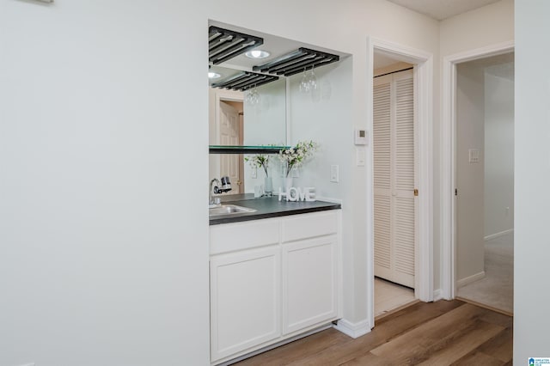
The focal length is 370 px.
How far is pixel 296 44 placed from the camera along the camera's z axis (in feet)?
8.19

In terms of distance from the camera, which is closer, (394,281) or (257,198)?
(257,198)

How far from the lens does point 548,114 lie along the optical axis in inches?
72.3

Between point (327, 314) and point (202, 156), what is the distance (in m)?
1.51

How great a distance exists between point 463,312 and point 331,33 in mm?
2500

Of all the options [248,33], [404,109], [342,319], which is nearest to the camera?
[248,33]

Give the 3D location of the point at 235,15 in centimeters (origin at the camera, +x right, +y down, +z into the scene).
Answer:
(-23, -98, 215)

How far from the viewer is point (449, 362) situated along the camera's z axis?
7.66ft

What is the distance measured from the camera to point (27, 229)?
1612 mm

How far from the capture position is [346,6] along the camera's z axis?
2.68m

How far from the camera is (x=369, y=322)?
9.24 ft

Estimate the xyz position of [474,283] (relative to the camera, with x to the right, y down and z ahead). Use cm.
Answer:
(205, 103, 380)

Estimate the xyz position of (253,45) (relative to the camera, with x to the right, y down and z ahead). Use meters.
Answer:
(-0.14, -0.89, 2.39)

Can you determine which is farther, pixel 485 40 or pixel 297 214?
pixel 485 40

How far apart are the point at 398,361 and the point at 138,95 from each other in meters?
2.21

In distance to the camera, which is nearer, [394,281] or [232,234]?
[232,234]

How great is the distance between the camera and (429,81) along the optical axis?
10.7ft

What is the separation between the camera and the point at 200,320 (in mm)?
2094

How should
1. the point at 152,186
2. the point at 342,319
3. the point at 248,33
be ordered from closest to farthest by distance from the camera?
the point at 152,186
the point at 248,33
the point at 342,319

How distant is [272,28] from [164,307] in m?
1.75

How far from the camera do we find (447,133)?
338 centimetres

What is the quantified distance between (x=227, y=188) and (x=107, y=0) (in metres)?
1.45

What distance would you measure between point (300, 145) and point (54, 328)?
204 cm
